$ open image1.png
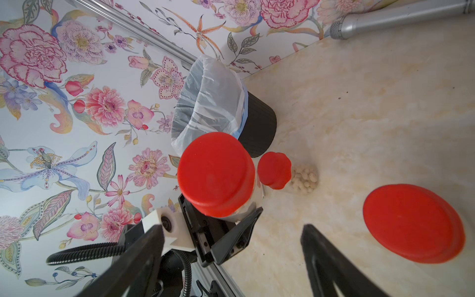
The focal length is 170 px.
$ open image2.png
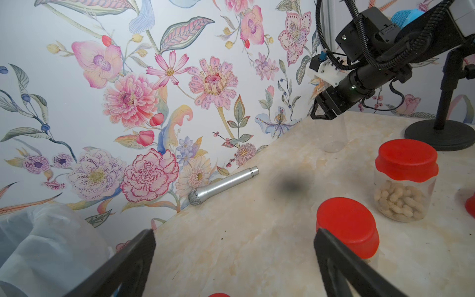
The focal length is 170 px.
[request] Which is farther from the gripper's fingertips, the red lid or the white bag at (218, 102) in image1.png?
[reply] white bag
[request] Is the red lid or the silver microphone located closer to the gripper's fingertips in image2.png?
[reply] red lid
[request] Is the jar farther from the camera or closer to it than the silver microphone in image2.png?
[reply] closer
